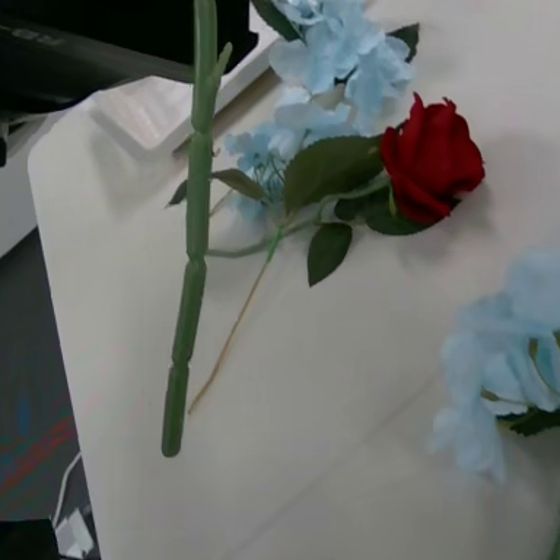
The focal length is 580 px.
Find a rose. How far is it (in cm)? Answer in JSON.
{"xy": [428, 165], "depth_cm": 39.3}
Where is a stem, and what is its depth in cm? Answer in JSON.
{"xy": [277, 239], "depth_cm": 51.6}
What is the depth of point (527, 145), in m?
0.432
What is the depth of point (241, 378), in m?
0.450
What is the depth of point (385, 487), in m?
0.341
